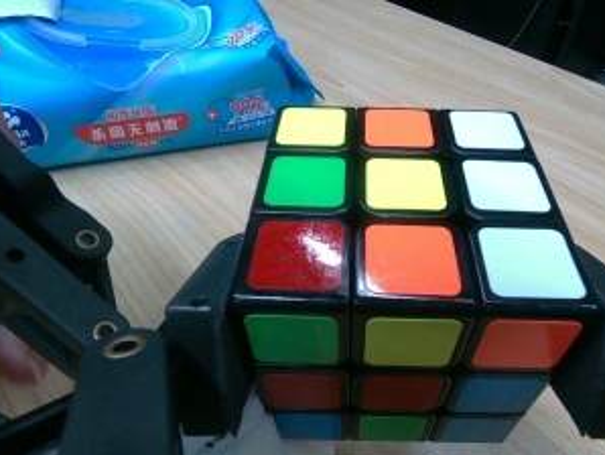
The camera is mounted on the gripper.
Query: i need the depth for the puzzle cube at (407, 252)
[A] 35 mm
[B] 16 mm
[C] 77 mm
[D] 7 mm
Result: C
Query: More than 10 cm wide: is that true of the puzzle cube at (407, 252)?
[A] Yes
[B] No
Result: B
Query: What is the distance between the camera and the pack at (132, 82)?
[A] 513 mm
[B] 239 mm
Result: B
